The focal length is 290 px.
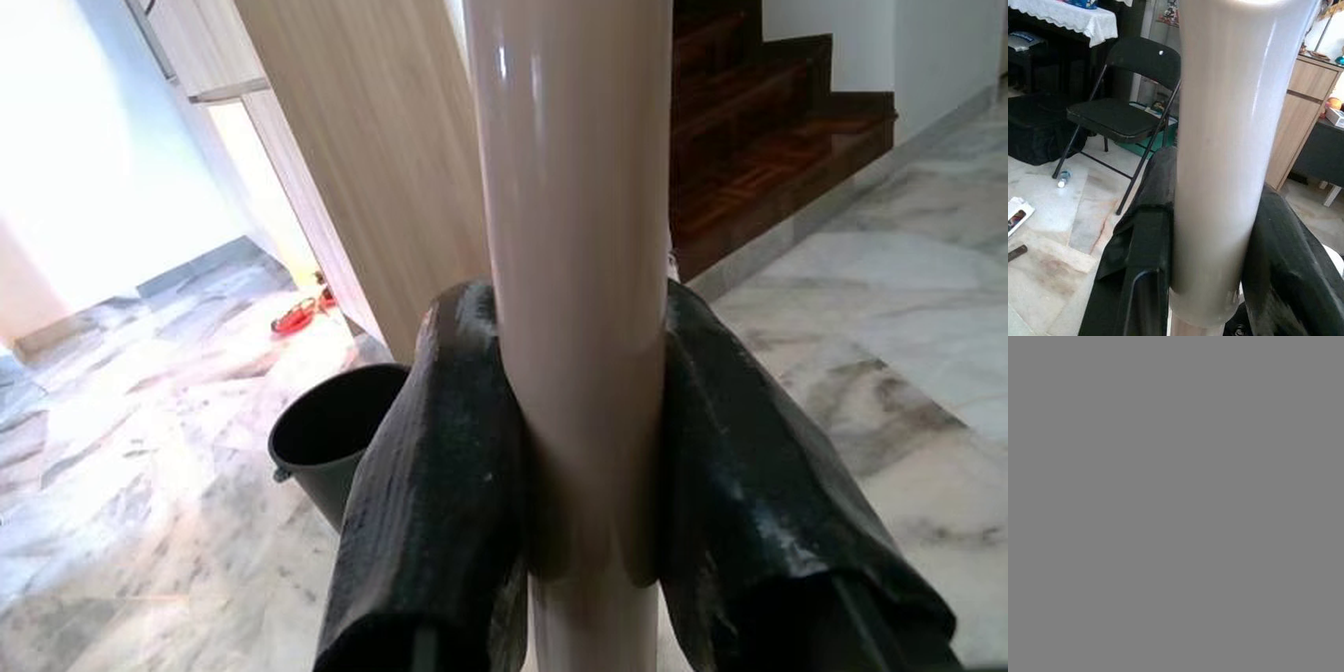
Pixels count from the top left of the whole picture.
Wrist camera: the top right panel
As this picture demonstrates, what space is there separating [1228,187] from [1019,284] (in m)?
1.129

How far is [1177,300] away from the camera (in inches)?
3.21

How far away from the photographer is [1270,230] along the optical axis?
6.5 centimetres

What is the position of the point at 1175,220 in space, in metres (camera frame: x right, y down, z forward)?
(0.000, 0.013, 0.071)

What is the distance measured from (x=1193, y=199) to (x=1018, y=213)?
1.292 metres

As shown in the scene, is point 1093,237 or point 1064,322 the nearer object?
point 1064,322

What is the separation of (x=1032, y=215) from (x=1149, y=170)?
1.298m

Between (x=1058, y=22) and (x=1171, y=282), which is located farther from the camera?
(x=1058, y=22)

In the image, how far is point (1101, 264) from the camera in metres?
0.069

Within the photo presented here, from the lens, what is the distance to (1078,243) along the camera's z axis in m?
1.177

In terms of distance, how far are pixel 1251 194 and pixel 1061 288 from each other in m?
1.105

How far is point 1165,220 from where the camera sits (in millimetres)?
68

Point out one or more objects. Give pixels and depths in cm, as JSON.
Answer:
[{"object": "broom handle", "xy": [1225, 154], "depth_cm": 5.8}]

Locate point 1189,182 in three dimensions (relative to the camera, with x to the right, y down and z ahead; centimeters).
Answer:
(0.3, 0.3, 6.3)

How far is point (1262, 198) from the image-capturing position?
7.5 cm

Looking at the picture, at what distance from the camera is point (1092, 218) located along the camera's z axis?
1.325 metres

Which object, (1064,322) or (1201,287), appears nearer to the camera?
(1201,287)

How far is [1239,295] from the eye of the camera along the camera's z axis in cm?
8.7
